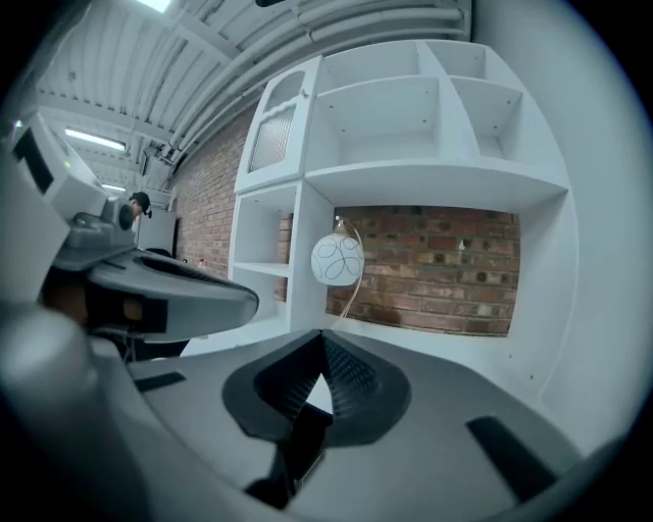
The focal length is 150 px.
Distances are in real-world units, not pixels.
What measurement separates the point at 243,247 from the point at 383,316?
593mm

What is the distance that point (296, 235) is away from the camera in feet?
1.24

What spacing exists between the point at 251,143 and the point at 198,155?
7.106ft

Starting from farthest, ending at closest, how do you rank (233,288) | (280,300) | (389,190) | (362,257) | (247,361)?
(280,300)
(389,190)
(362,257)
(233,288)
(247,361)

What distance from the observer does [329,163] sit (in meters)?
0.51

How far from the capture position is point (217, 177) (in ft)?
3.90

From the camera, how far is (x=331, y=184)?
399 millimetres

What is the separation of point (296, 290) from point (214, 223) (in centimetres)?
120.2

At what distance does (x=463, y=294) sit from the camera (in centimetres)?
43.4

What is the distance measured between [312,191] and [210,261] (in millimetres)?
1215

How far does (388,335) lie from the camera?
472 millimetres

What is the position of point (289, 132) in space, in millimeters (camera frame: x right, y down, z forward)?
(-112, -383, 398)

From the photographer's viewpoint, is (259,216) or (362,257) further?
(259,216)

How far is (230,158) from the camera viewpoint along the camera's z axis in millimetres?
1116

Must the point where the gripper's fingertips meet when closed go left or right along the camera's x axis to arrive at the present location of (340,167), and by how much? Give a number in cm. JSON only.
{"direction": "right", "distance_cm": 4.2}

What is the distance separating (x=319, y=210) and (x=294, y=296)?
27.2 cm

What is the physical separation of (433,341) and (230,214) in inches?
54.08

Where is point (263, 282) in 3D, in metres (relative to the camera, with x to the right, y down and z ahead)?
(-0.263, 0.120, 0.624)

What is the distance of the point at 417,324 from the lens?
499 mm

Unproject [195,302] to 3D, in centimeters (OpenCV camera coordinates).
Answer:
(-7.0, 2.6, 6.7)

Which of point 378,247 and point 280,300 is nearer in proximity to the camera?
point 378,247

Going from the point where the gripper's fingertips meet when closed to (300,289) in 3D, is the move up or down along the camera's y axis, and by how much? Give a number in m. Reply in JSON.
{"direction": "down", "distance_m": 0.040}

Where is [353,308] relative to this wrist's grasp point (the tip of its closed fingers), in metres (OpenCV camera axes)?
(0.124, 0.170, 0.507)

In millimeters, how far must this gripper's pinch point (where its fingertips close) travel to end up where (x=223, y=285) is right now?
72

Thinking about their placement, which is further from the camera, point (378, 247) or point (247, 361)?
point (378, 247)

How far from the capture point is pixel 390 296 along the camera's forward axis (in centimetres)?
55.3

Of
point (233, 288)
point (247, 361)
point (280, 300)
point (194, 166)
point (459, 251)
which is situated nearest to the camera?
point (247, 361)
